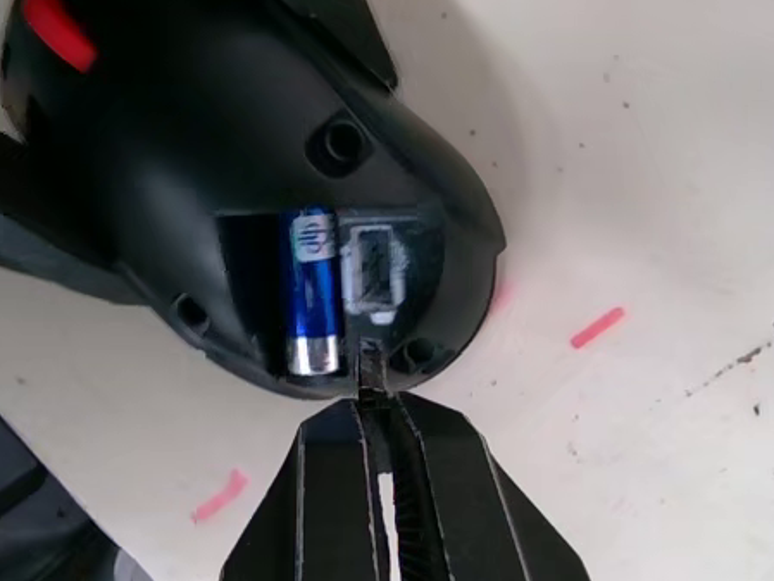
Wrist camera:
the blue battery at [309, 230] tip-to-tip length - 0.033 m
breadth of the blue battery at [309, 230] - 0.011 m
